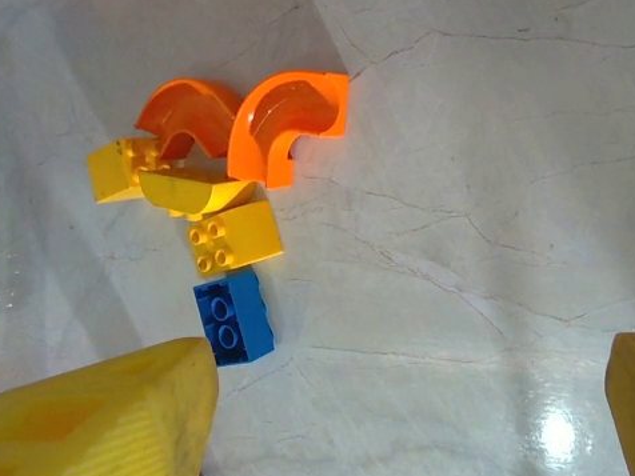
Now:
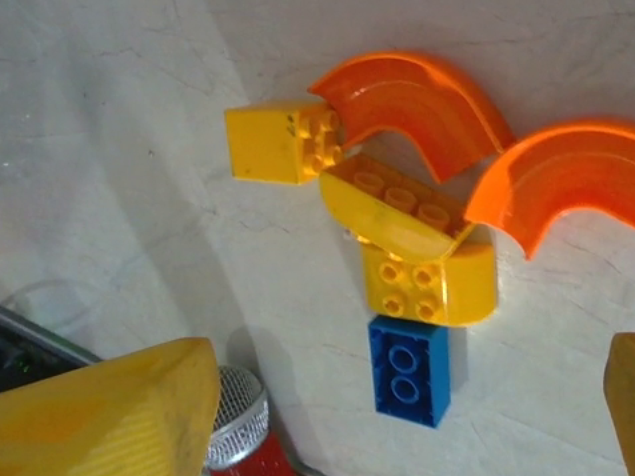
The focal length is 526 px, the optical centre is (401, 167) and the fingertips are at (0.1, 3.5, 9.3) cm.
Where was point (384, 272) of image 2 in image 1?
[193, 237]
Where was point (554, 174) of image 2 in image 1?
[271, 121]
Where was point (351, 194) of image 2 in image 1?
[156, 179]
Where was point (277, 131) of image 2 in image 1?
[113, 155]
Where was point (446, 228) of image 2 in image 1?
[215, 183]
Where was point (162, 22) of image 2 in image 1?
[67, 126]
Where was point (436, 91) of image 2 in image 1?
[201, 98]
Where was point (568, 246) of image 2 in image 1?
[307, 178]
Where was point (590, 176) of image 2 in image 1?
[291, 114]
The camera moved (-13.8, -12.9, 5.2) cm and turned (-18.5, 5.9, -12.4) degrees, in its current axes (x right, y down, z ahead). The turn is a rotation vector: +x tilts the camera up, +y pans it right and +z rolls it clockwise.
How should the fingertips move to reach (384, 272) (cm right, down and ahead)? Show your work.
In image 1: (193, 237)
Lens distortion: small
With the camera's turn undone = (193, 237) rotated by (18.5, -5.9, 12.4) degrees = (130, 9)
Disparity in y = 9 - 272 = -263 px
Pixels from centre = 9 - 167 = -158 px
Depth = (focal length × move down - pixels from centre × move ahead) / disparity = (526 × (-12.9) - (-158) × 5.2) / (-263) = (-6785.4 - (-821.6)) / (-263) = -5963.8 / (-263) = 22.7 cm
Right of the camera = (x - centre x) × depth / focal length = (384 - 401) × 22.7 / 526 = -0.7 cm
Down from the camera = (y - centre y) × depth / focal length = (272 - 167) × 22.7 / 526 = 4.5 cm
From the fingertips = (right, down, depth) - fingertips = (-0.7, 4.5, 22.7) - (0.1, 3.5, 9.3) = (-0.8, 1.0, 13.4) cm
Would closing now pinch that exact spot? no
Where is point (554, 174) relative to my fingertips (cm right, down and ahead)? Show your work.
In image 1: (271, 121)
Lens distortion: small
With the camera's turn undone = (271, 121) rotated by (18.5, -5.9, 12.4) degrees = (231, -103)
Disparity in x = 231 - 554 = -323 px
Pixels from centre = 231 - 401 = -170 px
Depth = (focal length × move right - pixels from centre × move ahead) / disparity = (526 × (-13.8) - (-170) × 5.2) / (-323) = (-7258.8 - (-884)) / (-323) = -6374.8 / (-323) = 19.7 cm
Right of the camera = (x - centre x) × depth / focal length = (554 - 401) × 19.7 / 526 = 5.7 cm
Down from the camera = (y - centre y) × depth / focal length = (174 - 167) × 19.7 / 526 = 0.3 cm
From the fingertips = (right, down, depth) - fingertips = (5.7, 0.3, 19.7) - (0.1, 3.5, 9.3) = (5.6, -3.2, 10.4) cm
Would closing now pinch that exact spot? no
